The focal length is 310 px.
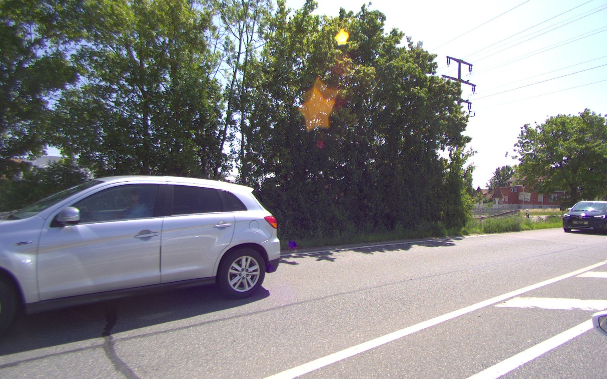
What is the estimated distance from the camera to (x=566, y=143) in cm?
3306

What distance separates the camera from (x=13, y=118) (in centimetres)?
696

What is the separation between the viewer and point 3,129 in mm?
8083

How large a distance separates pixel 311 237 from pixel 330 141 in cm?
394

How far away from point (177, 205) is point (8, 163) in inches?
263

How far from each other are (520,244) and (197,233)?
9923 mm

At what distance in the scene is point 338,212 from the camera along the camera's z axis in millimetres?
11348

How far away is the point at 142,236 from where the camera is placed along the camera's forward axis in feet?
11.4

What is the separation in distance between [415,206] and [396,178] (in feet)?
6.06

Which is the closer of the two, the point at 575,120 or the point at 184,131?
the point at 184,131

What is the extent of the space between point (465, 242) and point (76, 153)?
11270mm

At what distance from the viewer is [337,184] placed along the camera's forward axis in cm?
1191

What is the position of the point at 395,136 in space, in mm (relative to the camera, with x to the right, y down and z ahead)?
(3981, -2362, 13800)

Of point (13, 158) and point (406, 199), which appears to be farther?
point (406, 199)

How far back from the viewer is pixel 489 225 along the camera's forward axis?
14.2 m

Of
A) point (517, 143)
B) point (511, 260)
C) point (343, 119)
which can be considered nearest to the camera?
point (511, 260)

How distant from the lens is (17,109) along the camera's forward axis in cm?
689

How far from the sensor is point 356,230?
11.6 m

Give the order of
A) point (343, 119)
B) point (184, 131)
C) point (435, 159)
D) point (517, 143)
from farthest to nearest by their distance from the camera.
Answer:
point (517, 143), point (435, 159), point (343, 119), point (184, 131)

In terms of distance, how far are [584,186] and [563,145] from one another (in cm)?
626

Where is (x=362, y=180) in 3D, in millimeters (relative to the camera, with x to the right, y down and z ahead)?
(2298, -453, 12683)

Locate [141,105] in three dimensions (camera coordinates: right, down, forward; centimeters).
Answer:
(-420, -213, 794)

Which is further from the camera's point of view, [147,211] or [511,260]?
[511,260]
